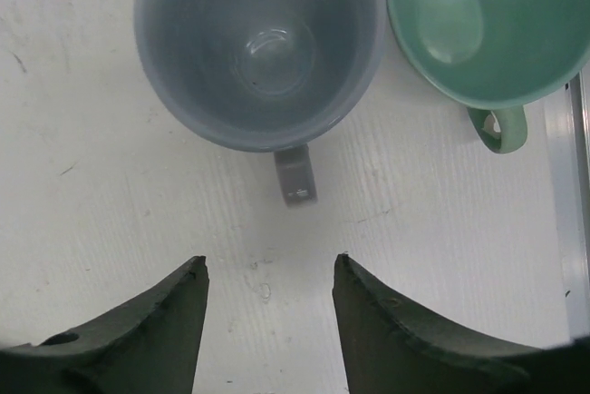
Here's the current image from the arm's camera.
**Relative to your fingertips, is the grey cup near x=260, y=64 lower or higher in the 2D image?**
higher

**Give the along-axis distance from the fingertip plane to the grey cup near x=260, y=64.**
12.6 centimeters

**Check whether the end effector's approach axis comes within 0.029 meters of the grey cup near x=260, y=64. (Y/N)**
Y

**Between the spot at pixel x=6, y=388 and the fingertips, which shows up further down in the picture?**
the spot at pixel x=6, y=388

